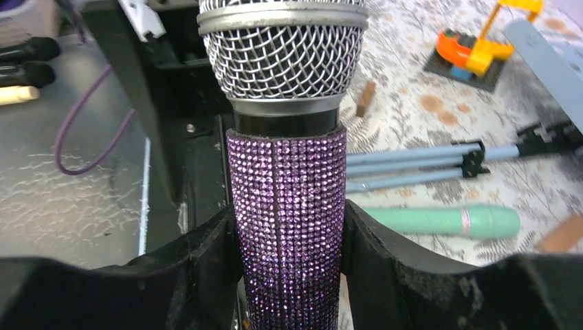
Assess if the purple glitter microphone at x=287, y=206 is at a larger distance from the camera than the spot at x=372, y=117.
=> no
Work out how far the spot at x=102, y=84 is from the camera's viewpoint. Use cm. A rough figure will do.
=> 60cm, roughly.
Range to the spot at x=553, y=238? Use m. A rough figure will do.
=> Looks like 0.38m.
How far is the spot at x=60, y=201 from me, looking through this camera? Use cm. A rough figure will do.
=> 47cm from the camera.
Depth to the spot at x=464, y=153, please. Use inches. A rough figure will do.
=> It's roughly 16in from the lens.
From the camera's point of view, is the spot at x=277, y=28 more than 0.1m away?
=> no
